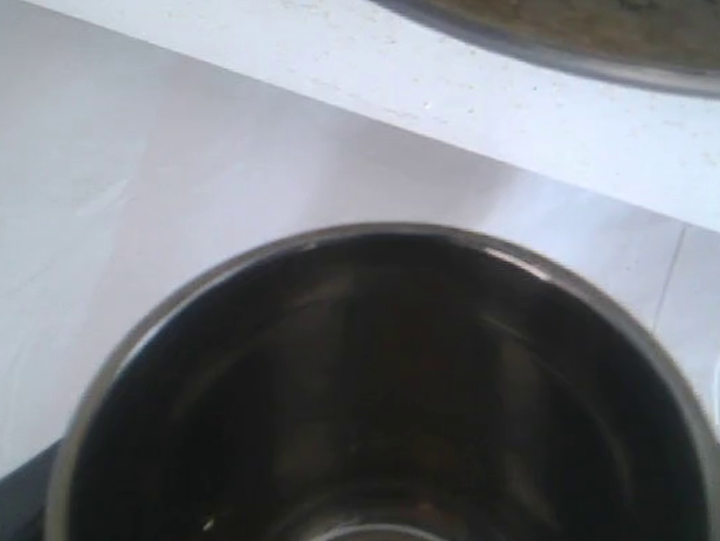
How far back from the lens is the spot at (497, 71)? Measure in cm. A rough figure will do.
32 centimeters
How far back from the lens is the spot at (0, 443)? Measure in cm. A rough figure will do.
48 centimeters
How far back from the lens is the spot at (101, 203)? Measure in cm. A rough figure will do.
49 centimeters
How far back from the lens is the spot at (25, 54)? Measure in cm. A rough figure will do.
50 centimeters
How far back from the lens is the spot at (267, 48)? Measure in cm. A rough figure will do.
40 centimeters
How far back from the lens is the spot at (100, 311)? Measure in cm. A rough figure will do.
49 centimeters
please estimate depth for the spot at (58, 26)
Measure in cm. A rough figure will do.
51 centimeters
